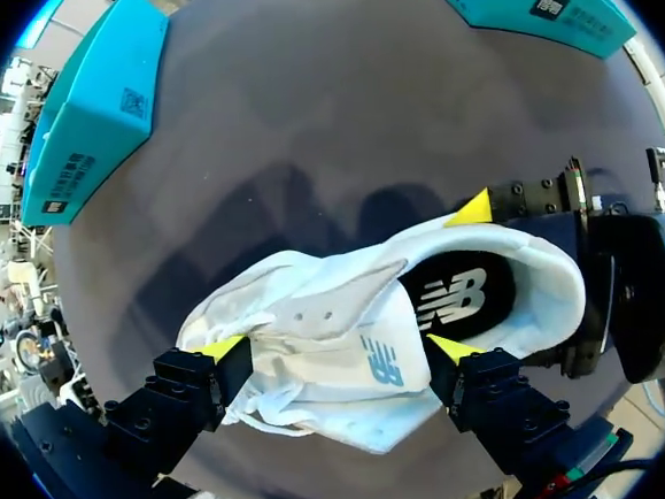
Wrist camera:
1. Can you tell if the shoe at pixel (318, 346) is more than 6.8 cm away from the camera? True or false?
true
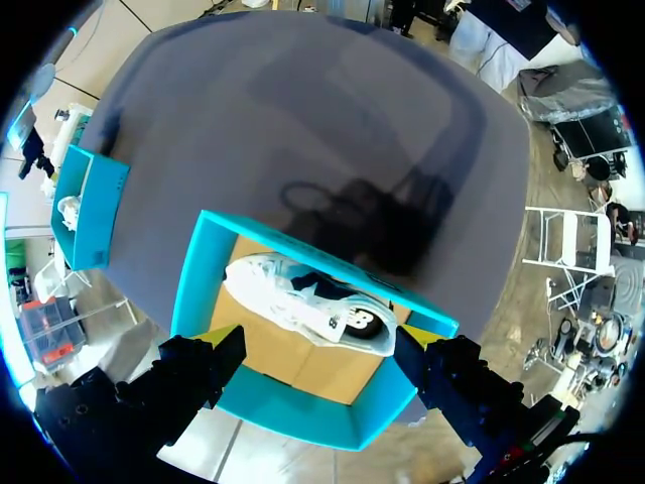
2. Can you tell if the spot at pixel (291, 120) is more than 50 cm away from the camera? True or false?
false
